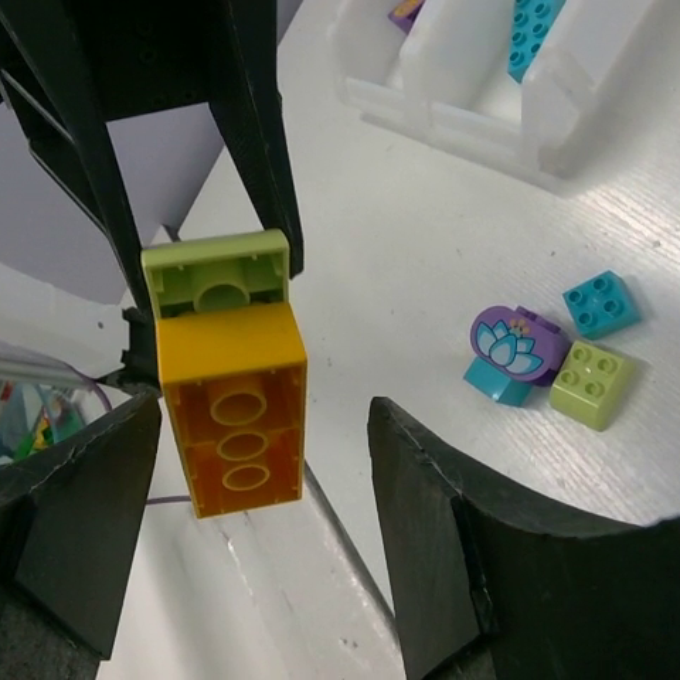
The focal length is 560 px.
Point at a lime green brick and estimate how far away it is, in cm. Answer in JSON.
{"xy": [221, 272], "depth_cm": 12.4}
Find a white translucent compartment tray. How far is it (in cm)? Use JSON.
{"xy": [435, 84], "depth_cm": 43.5}
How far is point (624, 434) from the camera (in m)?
0.333
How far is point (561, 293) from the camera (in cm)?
37.8
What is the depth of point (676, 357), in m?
0.320
